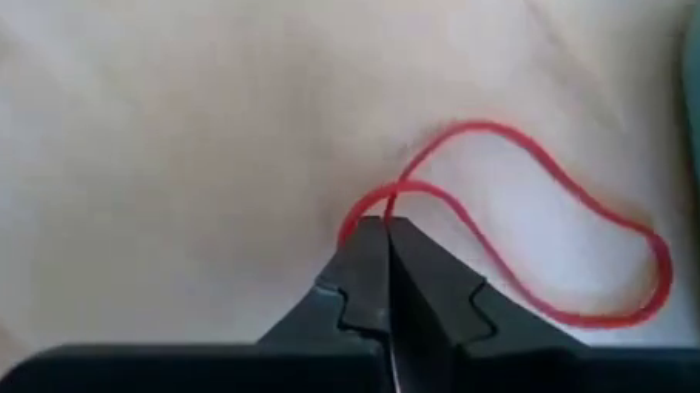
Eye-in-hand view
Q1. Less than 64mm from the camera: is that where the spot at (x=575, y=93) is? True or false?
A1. false

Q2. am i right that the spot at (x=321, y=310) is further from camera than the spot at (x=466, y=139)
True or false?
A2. false

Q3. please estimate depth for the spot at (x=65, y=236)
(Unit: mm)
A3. 118mm

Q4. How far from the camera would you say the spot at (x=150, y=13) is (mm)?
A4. 113mm

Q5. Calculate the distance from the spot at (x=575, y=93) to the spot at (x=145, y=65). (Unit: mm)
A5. 111mm

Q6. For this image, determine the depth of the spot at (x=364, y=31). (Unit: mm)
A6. 122mm

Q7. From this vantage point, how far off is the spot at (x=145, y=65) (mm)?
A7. 115mm

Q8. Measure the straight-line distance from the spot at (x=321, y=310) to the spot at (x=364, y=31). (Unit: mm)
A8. 78mm

